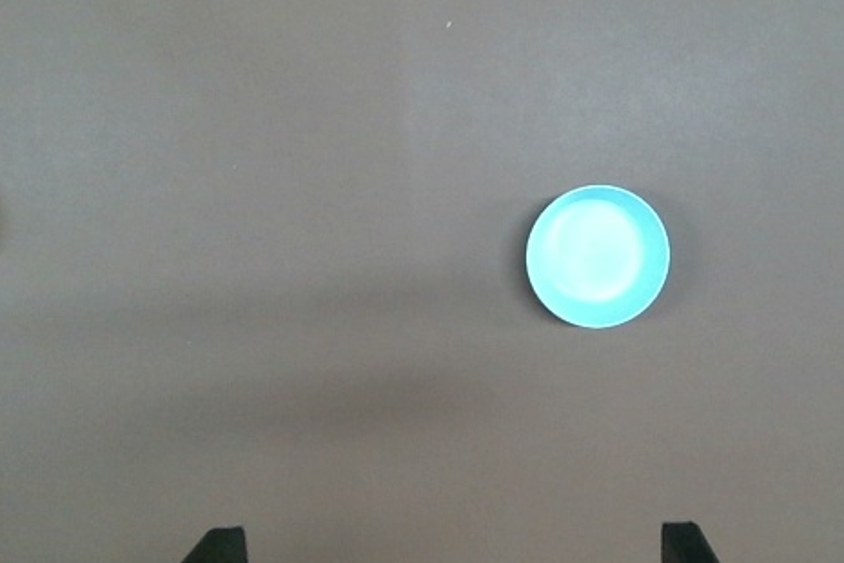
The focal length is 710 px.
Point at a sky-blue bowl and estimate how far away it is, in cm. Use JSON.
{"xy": [598, 255], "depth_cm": 62.6}
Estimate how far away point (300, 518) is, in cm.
66.7
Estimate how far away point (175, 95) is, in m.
0.62
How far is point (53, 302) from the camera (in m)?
0.64
